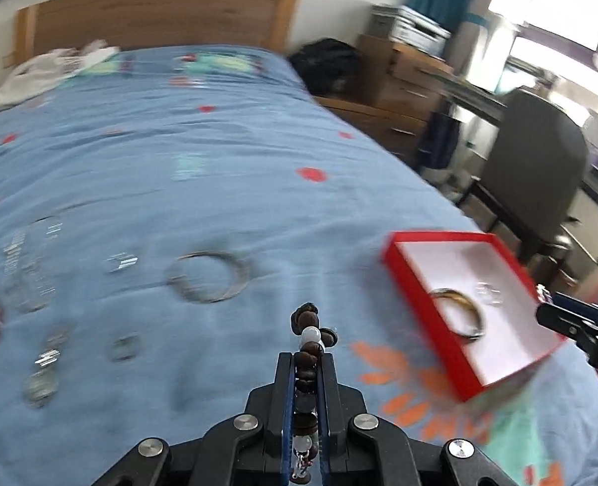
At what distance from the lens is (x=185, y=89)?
833 mm

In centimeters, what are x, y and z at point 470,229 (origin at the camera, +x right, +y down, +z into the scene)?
(31.9, -3.4, 51.4)

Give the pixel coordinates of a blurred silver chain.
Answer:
[27, 262]

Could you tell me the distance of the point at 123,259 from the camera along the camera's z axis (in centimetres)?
27.2

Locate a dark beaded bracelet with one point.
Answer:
[308, 337]

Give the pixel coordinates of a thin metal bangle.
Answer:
(209, 275)

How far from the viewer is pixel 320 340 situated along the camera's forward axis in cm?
12.3

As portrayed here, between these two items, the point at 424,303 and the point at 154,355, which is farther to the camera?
the point at 424,303

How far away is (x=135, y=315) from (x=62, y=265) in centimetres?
11.4

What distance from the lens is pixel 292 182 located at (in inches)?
18.49

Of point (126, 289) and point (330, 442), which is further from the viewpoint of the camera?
point (126, 289)

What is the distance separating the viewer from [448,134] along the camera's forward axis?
154.4cm

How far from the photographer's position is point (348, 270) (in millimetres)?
332

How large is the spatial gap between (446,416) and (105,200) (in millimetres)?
449

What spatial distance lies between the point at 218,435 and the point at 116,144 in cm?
55.9

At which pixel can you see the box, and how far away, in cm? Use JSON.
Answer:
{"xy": [423, 302], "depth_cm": 29.3}

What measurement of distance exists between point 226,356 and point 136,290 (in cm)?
10.6

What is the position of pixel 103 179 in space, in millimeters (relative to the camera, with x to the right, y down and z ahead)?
(-282, -101, 376)

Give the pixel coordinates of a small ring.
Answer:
(124, 347)

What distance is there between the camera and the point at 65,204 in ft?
1.04

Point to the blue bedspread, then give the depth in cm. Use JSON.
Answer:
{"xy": [199, 153], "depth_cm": 49.1}

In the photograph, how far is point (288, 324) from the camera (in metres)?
0.26

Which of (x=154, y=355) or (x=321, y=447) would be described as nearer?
(x=321, y=447)
